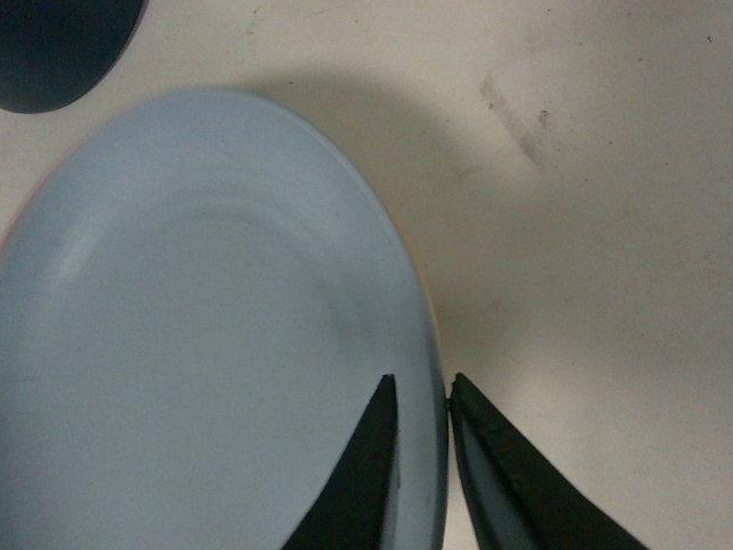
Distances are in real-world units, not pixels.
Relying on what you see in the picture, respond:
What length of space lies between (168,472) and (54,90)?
0.19 metres

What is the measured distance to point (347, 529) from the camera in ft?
0.20

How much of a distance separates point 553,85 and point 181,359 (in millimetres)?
153

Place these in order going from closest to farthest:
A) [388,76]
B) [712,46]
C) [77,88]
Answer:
[712,46], [388,76], [77,88]

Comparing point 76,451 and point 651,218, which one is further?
point 76,451

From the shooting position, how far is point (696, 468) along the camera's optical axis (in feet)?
0.39

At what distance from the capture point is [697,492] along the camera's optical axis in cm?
11.7

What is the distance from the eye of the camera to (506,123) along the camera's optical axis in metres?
0.14

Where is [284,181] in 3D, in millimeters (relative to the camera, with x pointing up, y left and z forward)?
(30, 27, 149)

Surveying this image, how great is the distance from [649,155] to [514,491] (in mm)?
107

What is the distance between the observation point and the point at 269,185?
151 mm

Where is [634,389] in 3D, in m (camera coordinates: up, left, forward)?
(-0.031, -0.073, 0.124)

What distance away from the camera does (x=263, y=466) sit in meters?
0.14

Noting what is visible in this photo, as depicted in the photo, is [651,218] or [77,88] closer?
[651,218]

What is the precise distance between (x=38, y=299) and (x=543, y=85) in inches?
8.31

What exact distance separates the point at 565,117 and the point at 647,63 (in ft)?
0.08

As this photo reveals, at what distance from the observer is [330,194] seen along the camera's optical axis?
0.14 metres

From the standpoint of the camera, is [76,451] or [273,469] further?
[76,451]

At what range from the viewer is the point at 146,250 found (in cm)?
17.8

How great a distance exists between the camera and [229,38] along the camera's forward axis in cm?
19.8

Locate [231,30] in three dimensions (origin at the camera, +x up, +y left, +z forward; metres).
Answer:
(0.106, 0.059, 0.198)

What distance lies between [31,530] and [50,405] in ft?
0.15

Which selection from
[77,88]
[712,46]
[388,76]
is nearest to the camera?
[712,46]
